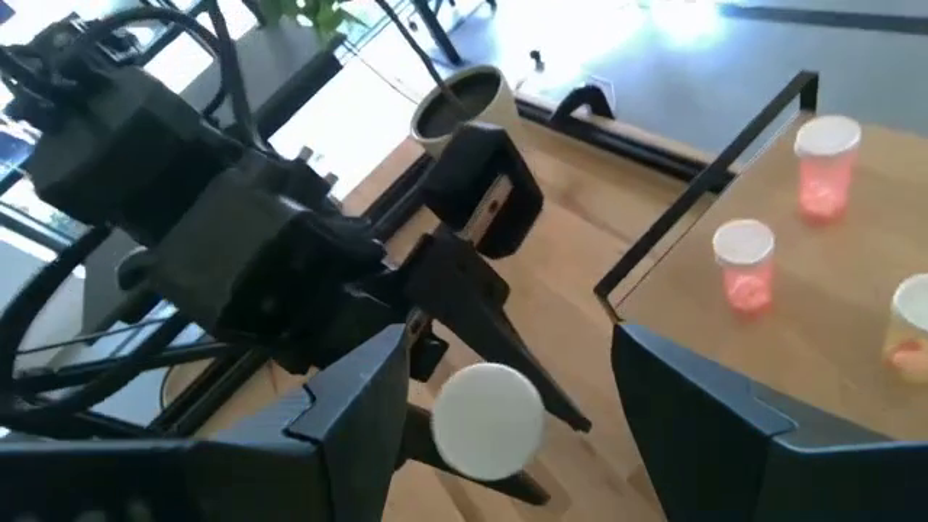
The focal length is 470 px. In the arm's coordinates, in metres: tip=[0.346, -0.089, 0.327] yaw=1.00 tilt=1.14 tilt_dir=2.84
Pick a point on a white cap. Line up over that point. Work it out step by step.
White cap: pixel (487, 412)
Spot straight below the gripper: (676, 511)
Error right in the image ≈ -0.007 m
Error up in the image ≈ -0.017 m (measured parallel to the ground, though from here the point appears above the landing spot)
Image right, in the arm's axes = (cos(yaw), sin(yaw)) = (cos(1.00), sin(1.00)) = (0.540, 0.841)
Image up, in the arm's axes = (-sin(yaw), cos(yaw)) = (-0.841, 0.540)
Move = error right × image right + error up × image up = -0.007 × (0.540, 0.841) + (-0.017) × (-0.841, 0.540) = (0.011, -0.015) m
New position = tip + move = (0.346, -0.089) + (0.011, -0.015) = (0.357, -0.104) m
Length of the move = √(0.011² + (-0.015)²) = 0.019 m
Lined up already (within 0.02 m)? 0.019 < 0.02, so yes
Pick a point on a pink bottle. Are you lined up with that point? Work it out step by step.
Pink bottle: pixel (830, 135)
Spot straight below the gripper: (676, 511)
Error right in the image ≈ 0.128 m
Error up in the image ≈ 0.148 m
Image right, in the arm's axes = (cos(yaw), sin(yaw)) = (cos(1.00), sin(1.00)) = (0.540, 0.841)
Image up, in the arm's axes = (-sin(yaw), cos(yaw)) = (-0.841, 0.540)
Move = error right × image right + error up × image up = 0.128 × (0.540, 0.841) + 0.148 × (-0.841, 0.540) = (-0.055, 0.188) m
New position = tip + move = (0.346, -0.089) + (-0.055, 0.188) = (0.291, 0.099) m
Length of the move = √((-0.055)² + 0.188²) = 0.196 m
Lined up (within 0.02 m)? 0.196 ≥ 0.02, so no
